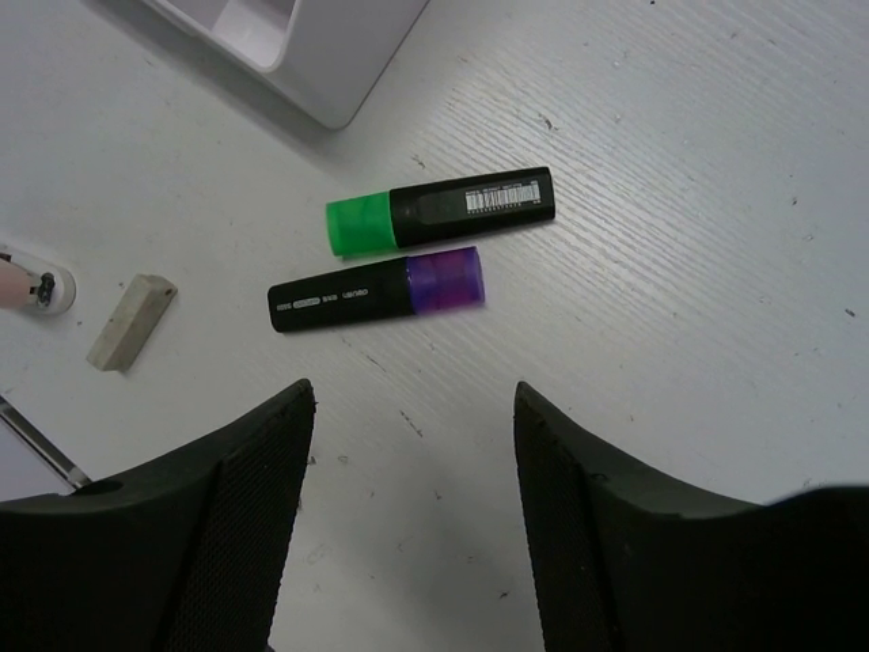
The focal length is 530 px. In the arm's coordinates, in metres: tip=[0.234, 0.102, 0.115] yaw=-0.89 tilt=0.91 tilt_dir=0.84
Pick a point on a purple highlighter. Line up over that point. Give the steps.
Purple highlighter: pixel (436, 281)
Where the gripper would land: (465, 370)
Error right in the image ~ -0.012 m
Error up in the image ~ 0.041 m
Image right, in the arm's axes = (cos(yaw), sin(yaw)) = (cos(-0.89), sin(-0.89)) = (0.629, -0.777)
Image up, in the arm's axes = (-sin(yaw), cos(yaw)) = (0.777, 0.629)
Move = error right * image right + error up * image up = -0.012 * (0.629, -0.777) + 0.041 * (0.777, 0.629) = (0.024, 0.035) m
Goal = tip + move = (0.234, 0.102) + (0.024, 0.035) = (0.258, 0.137) m
Length of the move = sqrt(0.024**2 + 0.035**2) = 0.042 m
Lined up before the move (within 0.02 m)? 0.042 >= 0.02, so no
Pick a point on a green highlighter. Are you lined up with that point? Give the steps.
Green highlighter: pixel (414, 216)
Where the gripper would land: (465, 370)
Error right in the image ~ -0.022 m
Error up in the image ~ 0.070 m
Image right, in the arm's axes = (cos(yaw), sin(yaw)) = (cos(-0.89), sin(-0.89)) = (0.629, -0.777)
Image up, in the arm's axes = (-sin(yaw), cos(yaw)) = (0.777, 0.629)
Move = error right * image right + error up * image up = -0.022 * (0.629, -0.777) + 0.070 * (0.777, 0.629) = (0.041, 0.061) m
Goal = tip + move = (0.234, 0.102) + (0.041, 0.061) = (0.275, 0.163) m
Length of the move = sqrt(0.041**2 + 0.061**2) = 0.073 m
Lined up (within 0.02 m)? 0.073 >= 0.02, so no
